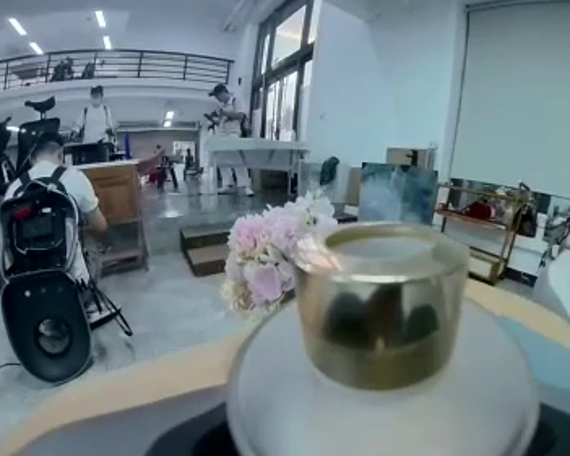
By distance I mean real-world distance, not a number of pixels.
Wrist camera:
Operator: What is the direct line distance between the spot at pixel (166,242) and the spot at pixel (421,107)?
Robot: ~2.5m
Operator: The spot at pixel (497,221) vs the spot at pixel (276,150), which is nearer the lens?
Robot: the spot at pixel (497,221)
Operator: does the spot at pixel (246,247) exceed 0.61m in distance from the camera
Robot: no
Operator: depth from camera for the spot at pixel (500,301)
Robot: ~0.4m
